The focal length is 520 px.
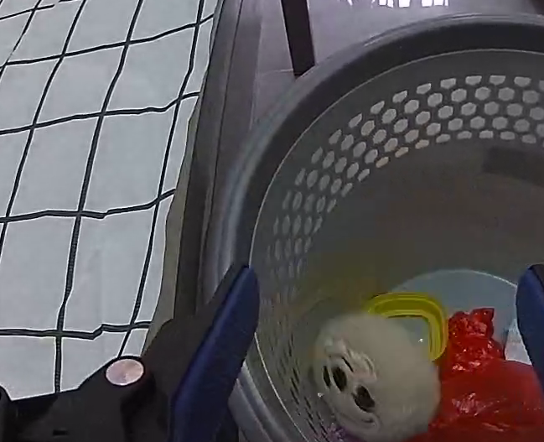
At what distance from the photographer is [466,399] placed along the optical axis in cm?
32.8

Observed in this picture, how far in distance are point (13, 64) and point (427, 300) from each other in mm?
355

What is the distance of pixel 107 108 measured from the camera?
21.3 centimetres

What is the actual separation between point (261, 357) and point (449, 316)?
0.860 ft

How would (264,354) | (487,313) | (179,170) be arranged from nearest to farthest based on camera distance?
(179,170) → (264,354) → (487,313)

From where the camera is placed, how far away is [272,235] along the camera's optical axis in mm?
237

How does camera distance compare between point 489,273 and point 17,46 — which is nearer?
point 17,46

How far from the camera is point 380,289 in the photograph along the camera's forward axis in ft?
1.399

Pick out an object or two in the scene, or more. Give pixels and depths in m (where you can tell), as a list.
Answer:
- white fluffy ball (376,378)
- grey perforated laundry basket (473,118): 0.290 m
- yellow ring (406,307)
- red plastic bag (489,403): 0.316 m

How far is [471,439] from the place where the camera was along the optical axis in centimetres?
30.2

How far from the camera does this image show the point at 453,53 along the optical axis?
0.816 ft

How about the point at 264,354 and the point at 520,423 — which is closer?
the point at 264,354

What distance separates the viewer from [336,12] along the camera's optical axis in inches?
52.45

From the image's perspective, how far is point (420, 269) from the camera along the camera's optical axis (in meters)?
0.423

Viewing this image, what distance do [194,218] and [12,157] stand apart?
0.097 metres

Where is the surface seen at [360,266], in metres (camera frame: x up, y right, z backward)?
(-0.033, 0.062, -0.366)

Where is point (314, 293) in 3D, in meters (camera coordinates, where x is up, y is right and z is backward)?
(-0.044, 0.025, -0.314)

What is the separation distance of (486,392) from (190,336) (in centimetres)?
29.6
